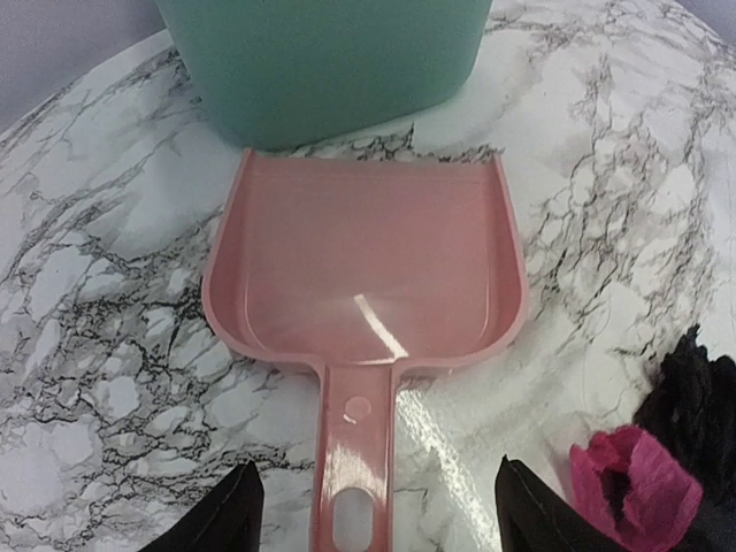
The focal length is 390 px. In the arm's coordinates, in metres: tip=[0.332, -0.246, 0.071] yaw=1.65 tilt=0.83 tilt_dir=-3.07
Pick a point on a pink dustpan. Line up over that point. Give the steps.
Pink dustpan: at (366, 273)
Spot straight below the gripper: (378, 474)
Offset right in the picture ≈ -0.005 m
Offset up in the picture ≈ 0.090 m
Picture right, in the arm's axes = (cos(yaw), sin(yaw)) = (cos(1.65), sin(1.65)) = (-0.079, 0.997)
Picture up, in the arm's axes = (-sin(yaw), cos(yaw)) = (-0.997, -0.079)
Move = offset right · picture right + offset up · picture up = -0.005 · (-0.079, 0.997) + 0.090 · (-0.997, -0.079) = (-0.089, -0.012) m
Target = tip + move = (0.332, -0.246) + (-0.089, -0.012) = (0.243, -0.258) m
Length of the move = √((-0.089)² + (-0.012)²) = 0.090 m
Already lined up (within 0.02 m)? 0.090 ≥ 0.02, so no
